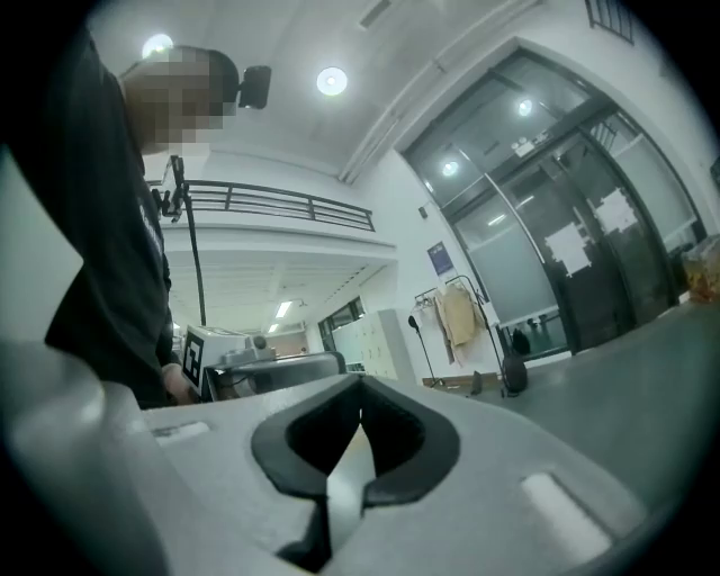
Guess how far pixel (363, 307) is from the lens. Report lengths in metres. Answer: approx. 3.875 metres
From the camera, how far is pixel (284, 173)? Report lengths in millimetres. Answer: approx. 2641 millimetres
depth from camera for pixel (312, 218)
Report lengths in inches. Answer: approx. 101.3 inches
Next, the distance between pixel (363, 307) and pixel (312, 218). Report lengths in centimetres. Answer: approx. 221.0 centimetres
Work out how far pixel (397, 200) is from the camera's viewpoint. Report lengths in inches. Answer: approx. 115.2 inches
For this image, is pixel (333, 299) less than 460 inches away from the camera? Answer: yes
